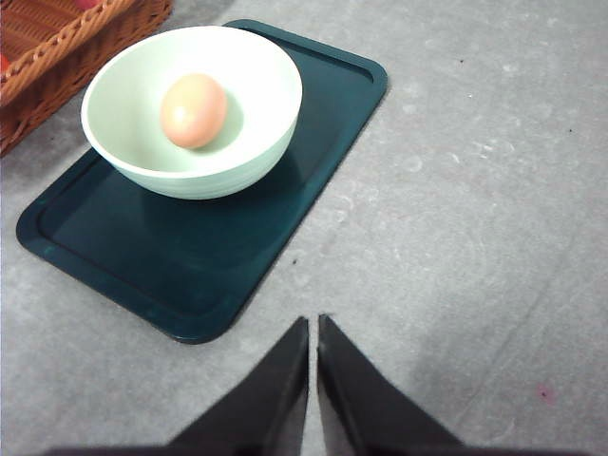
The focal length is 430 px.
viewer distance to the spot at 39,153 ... 322 millimeters
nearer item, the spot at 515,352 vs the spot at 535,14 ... the spot at 515,352
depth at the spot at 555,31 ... 394 millimeters
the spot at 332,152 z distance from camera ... 314 millimeters
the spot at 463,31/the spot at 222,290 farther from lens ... the spot at 463,31
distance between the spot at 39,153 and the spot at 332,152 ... 218 millimeters
